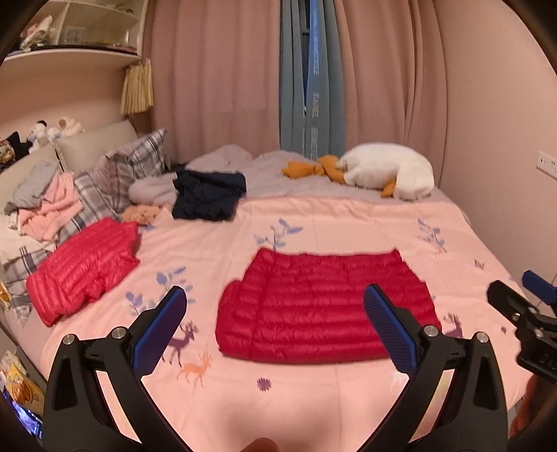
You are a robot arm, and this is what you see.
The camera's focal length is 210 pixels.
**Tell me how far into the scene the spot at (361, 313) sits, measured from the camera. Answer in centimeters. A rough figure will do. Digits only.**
33

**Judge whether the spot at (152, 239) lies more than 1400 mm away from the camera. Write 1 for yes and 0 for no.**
0

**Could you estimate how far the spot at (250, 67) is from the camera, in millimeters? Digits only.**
1145

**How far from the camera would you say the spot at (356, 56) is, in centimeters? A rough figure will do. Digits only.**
101

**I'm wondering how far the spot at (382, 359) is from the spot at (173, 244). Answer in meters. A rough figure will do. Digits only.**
0.68

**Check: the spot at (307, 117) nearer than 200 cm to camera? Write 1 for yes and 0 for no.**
1

